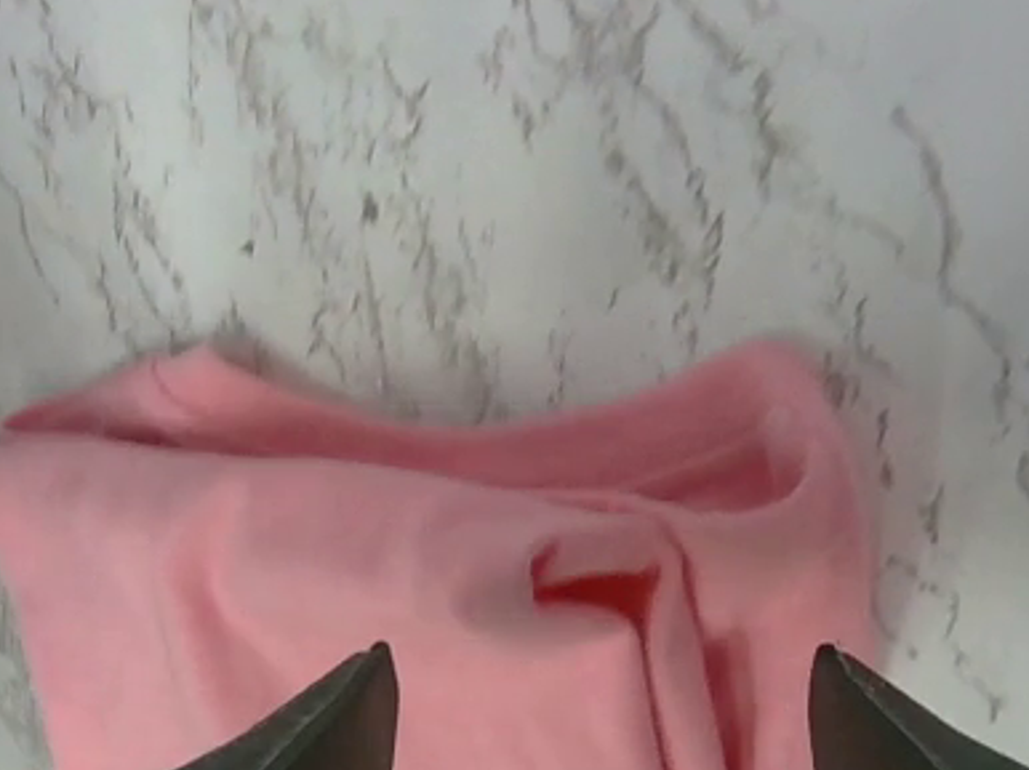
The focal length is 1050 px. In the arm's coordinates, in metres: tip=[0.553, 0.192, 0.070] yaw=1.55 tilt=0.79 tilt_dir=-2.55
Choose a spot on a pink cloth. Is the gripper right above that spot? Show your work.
Pink cloth: at (603, 592)
Going straight down, the gripper lands at: (722, 600)
Error right in the image ≈ -0.021 m
Error up in the image ≈ 0.000 m
Image right, in the arm's axes = (cos(yaw), sin(yaw)) = (cos(1.55), sin(1.55)) = (0.021, 1.000)
Image up, in the arm's axes = (-sin(yaw), cos(yaw)) = (-1.000, 0.021)
Move = error right * image right + error up * image up = -0.021 * (0.021, 1.000) + 0.000 * (-1.000, 0.021) = (0.000, -0.021) m
New position = tip + move = (0.553, 0.192) + (0.000, -0.021) = (0.553, 0.171) m
Length of the move = sqrt(0.000^2 + (-0.021)^2) = 0.021 m
Lined up (within 0.02 m)? 0.021 >= 0.02, so no
